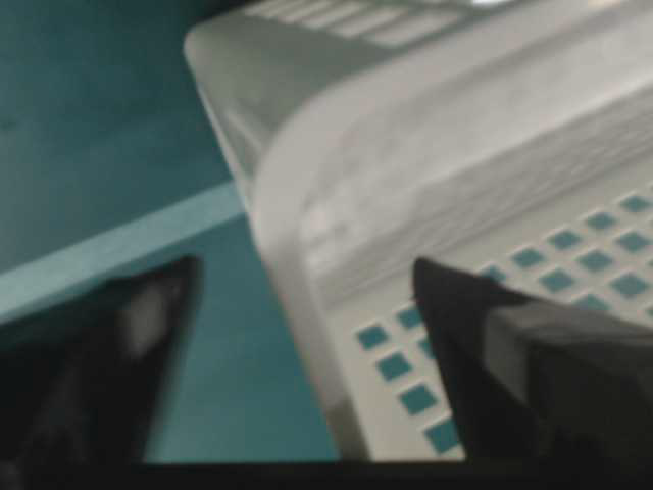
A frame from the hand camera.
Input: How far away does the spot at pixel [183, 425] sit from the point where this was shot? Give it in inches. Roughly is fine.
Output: 9
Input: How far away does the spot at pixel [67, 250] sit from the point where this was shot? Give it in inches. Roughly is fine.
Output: 7
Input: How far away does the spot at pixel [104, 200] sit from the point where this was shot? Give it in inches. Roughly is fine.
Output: 7
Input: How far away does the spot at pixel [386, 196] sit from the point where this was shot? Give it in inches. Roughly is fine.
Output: 9
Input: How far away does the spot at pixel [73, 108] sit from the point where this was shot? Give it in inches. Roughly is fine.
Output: 7
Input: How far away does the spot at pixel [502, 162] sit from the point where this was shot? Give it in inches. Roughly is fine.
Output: 9
